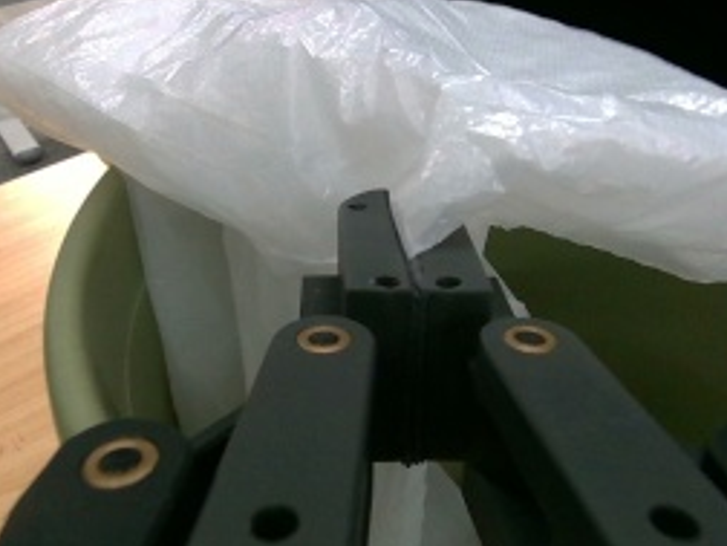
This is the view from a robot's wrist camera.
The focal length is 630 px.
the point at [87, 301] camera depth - 14.8 centimetres
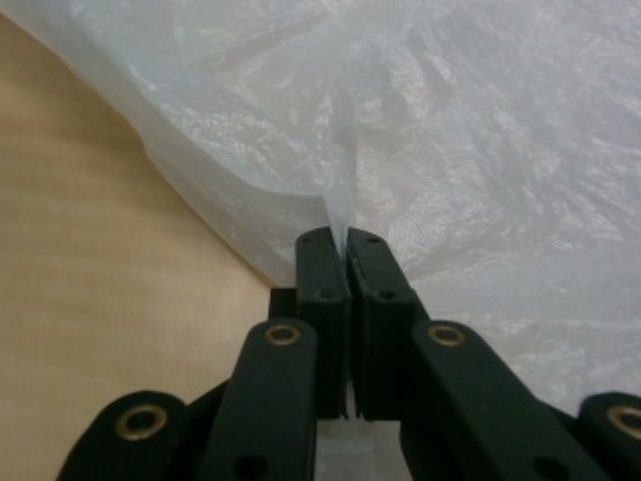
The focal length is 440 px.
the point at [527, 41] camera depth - 15.6 centimetres
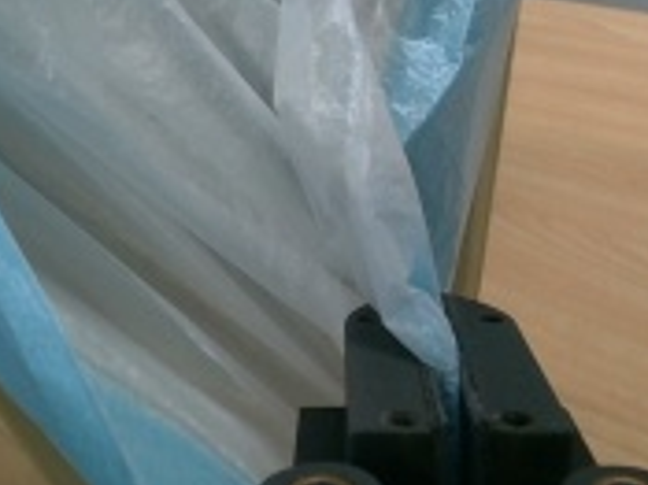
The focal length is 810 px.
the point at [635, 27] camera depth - 54.4 centimetres
